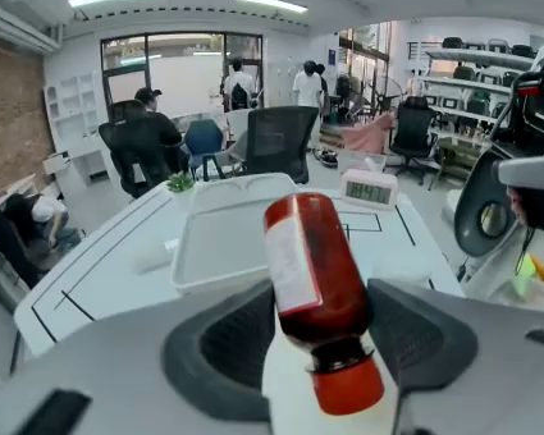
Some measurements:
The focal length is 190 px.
* **more distant: the white label at (287,256) or the spot at pixel (170,73):** the spot at pixel (170,73)
* **range to the spot at pixel (483,58):** 97.2 cm
* **the spot at pixel (403,292) distance from viewpoint:** 6.6 cm
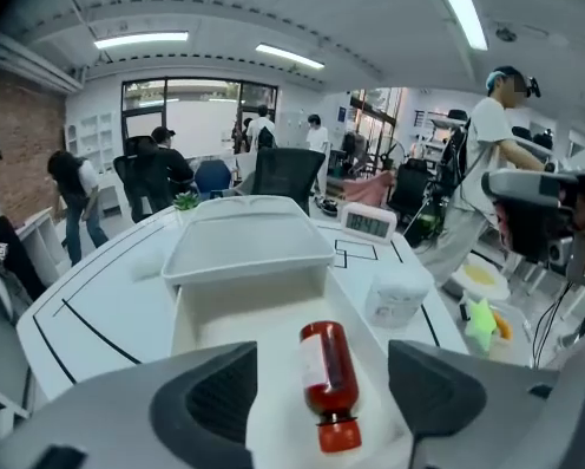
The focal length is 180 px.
* **more distant: the spot at pixel (181,142) or the spot at pixel (229,312):** the spot at pixel (181,142)
* **range to the white box at (198,311):** 19.1 cm
* **the spot at pixel (283,272) distance from viewpoint:** 20.9 cm
